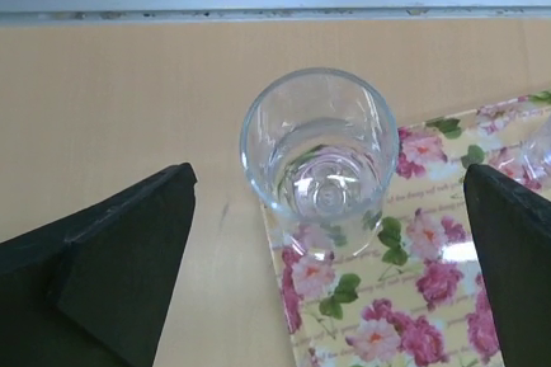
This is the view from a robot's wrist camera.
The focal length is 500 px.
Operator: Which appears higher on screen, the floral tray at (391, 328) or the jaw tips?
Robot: The jaw tips.
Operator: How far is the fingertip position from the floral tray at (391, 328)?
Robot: Approximately 0.254 m.
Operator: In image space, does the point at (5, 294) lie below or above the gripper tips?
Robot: Below.
